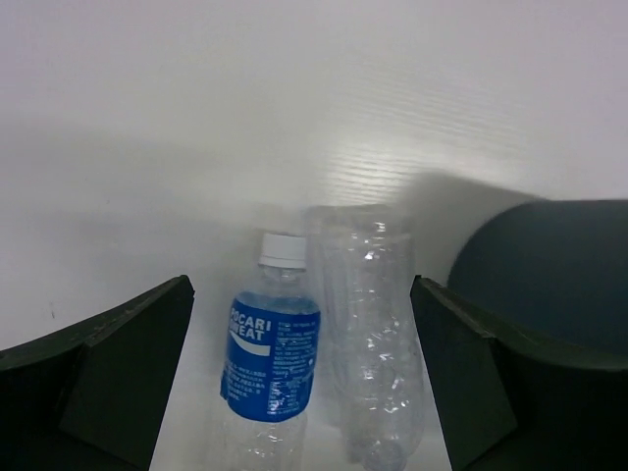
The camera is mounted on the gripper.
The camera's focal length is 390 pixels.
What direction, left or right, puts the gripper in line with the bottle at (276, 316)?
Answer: left
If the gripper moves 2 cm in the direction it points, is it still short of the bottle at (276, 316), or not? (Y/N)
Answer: Y
